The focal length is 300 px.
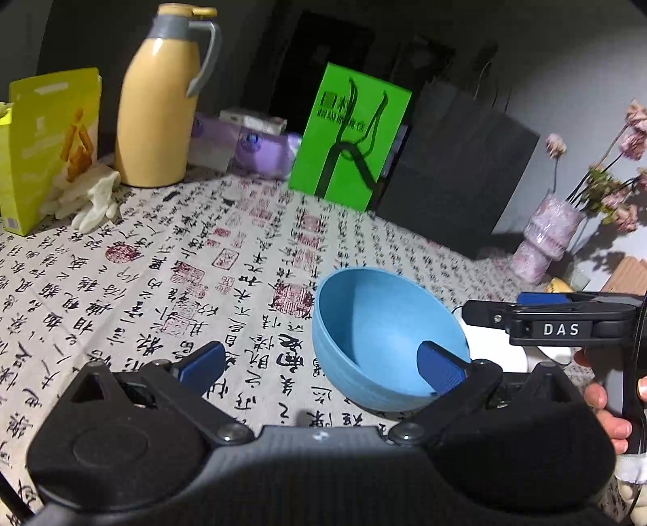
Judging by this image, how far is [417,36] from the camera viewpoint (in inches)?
92.32

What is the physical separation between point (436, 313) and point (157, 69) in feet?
1.703

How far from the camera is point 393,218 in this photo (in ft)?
2.142

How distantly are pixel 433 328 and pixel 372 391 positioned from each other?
0.131m

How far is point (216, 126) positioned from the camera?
56.8 cm

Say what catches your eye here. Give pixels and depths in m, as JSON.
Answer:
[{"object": "blue bowl", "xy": [384, 344], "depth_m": 0.324}]

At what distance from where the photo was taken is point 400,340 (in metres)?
0.322

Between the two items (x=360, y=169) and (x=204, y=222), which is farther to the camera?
(x=360, y=169)

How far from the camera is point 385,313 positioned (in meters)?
0.328

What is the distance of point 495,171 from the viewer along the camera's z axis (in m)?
0.548

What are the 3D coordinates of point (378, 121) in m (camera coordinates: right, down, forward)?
(0.112, -0.297, 0.547)

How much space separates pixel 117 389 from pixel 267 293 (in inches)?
10.72

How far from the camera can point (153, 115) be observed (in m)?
0.381

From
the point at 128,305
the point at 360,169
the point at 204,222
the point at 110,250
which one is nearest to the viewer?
the point at 128,305

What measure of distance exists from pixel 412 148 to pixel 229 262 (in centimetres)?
44.0

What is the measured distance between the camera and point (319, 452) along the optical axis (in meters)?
0.054

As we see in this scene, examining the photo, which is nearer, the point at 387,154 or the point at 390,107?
the point at 390,107

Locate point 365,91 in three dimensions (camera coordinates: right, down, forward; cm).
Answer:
(8.6, -35.0, 51.8)
